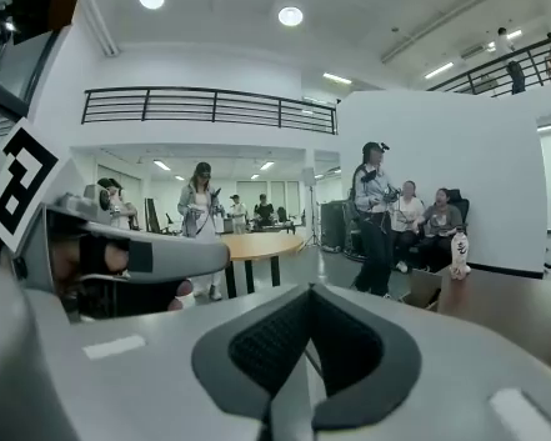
Input: Camera-to-spot at (427, 289) range? I need it in m. Digits only.
Output: 0.37
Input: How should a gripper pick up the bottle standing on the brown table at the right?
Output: Grip it gently around the body, keeping it upright.
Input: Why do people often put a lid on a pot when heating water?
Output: The lid traps heat, so the water boils sooner and uses less energy.
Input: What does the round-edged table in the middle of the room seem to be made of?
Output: Its top looks like light wood, or a board with a wood finish.
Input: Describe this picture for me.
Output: A wide-angle view from a gripper shows a bright white room with a railed upper level, where several people stand or sit around tables and equipment.
